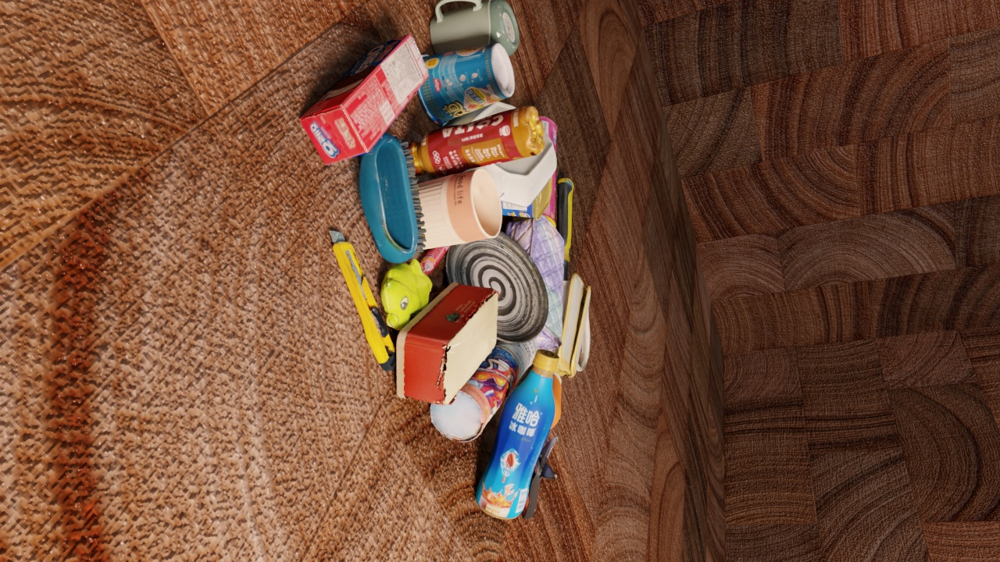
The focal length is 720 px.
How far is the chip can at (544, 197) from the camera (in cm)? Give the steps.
Edges: (540, 116), (531, 217)
Real size across the line of sight ≈ 17.3 cm
Size in pixels = √((540 − 531)² + (217 − 116)²) = 101 px
Distance from the camera = focal length × real size / size in pixels = 720 × 17.3 / 101 = 123.3 cm
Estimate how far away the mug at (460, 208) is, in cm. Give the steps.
Edges: (422, 217), (500, 202)
Real size across the line of sight ≈ 9.7 cm
Size in pixels = √((500 − 422)² + (217 − 202)²) = 79 px
Distance from the camera = focal length × real size / size in pixels = 720 × 9.7 / 79 = 88.4 cm
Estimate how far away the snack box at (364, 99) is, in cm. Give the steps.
Edges: (316, 150), (420, 52)
Real size across the line of sight ≈ 15.5 cm
Size in pixels = √((420 − 316)² + (150 − 52)²) = 143 px
Distance from the camera = focal length × real size / size in pixels = 720 × 15.5 / 143 = 78.0 cm
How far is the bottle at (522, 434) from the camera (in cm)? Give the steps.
Edges: (552, 352), (494, 517)
Real size across the line of sight ≈ 21.8 cm
Size in pixels = √((552 − 494)² + (517 − 352)²) = 175 px
Distance from the camera = focal length × real size / size in pixels = 720 × 21.8 / 175 = 89.7 cm
